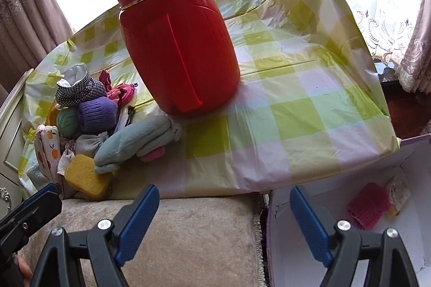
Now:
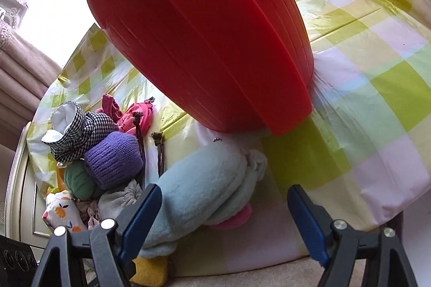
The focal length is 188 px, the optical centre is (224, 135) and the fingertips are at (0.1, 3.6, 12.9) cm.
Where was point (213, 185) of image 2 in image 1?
[147, 128]
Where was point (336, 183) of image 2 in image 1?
[219, 156]
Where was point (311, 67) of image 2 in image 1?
[233, 88]
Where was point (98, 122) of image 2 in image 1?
[96, 87]
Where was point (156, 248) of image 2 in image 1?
[106, 165]
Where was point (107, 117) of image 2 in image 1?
[102, 86]
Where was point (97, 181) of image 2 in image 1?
[81, 124]
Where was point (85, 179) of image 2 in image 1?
[73, 121]
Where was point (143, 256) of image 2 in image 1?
[96, 171]
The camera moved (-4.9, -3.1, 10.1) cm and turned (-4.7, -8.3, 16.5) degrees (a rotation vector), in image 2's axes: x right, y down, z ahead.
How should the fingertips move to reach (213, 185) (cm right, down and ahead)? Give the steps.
Match in image 1: (147, 128)
Lens distortion: small
Corrected for the turn = (147, 128) rotated by (4.7, 8.3, -16.5) degrees = (176, 131)
Shift in y = 131 - 185 = -54 px
Pixels from centre = 131 - 135 = -4 px
Depth = (focal length * move down - pixels from centre * move ahead) / shift = (188 * (-3.1) - (-4) * 10.1) / (-54) = (-582.8 - (-40.4)) / (-54) = -542.4 / (-54) = 10.0 cm
Right of the camera = (x - centre x) * depth / focal length = (213 - 224) * 10.0 / 188 = -0.6 cm
Down from the camera = (y - centre y) * depth / focal length = (185 - 135) * 10.0 / 188 = 2.7 cm
Offset = (right, down, depth) - fingertips = (-0.6, 2.7, 10.0) - (0.1, 3.6, 12.9) = (-0.7, -0.9, -2.9) cm
If I closed now, would that point be between the fingertips? maybe
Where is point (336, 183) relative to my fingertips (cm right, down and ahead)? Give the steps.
Match in image 1: (219, 156)
Lens distortion: too large to triangulate
Estimated depth ≈ 11.2 cm
Right of the camera ≈ 7.8 cm
Down from the camera ≈ 3.3 cm
Offset = (right, down, depth) - fingertips = (7.8, 3.3, 11.2) - (0.1, 3.6, 12.9) = (7.7, -0.3, -1.7) cm
If I closed now, would that point be between the fingertips? no
